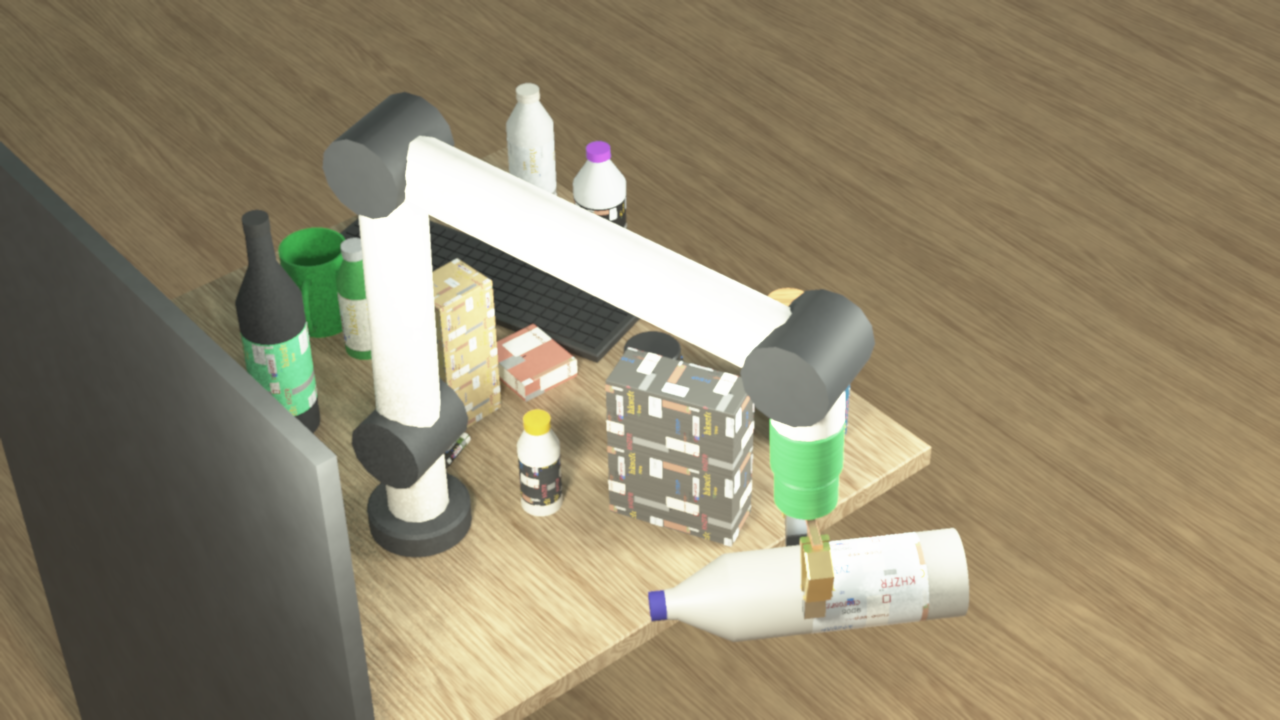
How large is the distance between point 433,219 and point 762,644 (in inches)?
33.65

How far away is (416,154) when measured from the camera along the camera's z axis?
1.936m

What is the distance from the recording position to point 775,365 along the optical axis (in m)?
1.805

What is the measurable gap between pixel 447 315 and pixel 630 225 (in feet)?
5.468

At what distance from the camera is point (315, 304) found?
252.9cm

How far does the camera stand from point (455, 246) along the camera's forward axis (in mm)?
2679

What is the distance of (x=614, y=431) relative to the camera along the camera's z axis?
223.2cm

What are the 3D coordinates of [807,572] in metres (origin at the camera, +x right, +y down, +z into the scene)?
(0.157, 0.199, 1.905)

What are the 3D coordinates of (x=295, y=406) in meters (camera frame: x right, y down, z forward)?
(-0.402, 0.054, 2.381)

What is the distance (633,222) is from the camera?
3.955 m

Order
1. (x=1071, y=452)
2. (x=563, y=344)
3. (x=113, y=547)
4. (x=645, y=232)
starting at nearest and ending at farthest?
(x=113, y=547), (x=563, y=344), (x=1071, y=452), (x=645, y=232)

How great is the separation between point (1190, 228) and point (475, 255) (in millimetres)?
1788

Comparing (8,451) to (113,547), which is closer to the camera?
(113,547)

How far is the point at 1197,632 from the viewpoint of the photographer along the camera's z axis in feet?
10.219

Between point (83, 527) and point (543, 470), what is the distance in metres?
0.585

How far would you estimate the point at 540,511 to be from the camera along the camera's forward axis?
7.566 ft

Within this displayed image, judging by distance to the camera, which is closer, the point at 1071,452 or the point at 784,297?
the point at 784,297
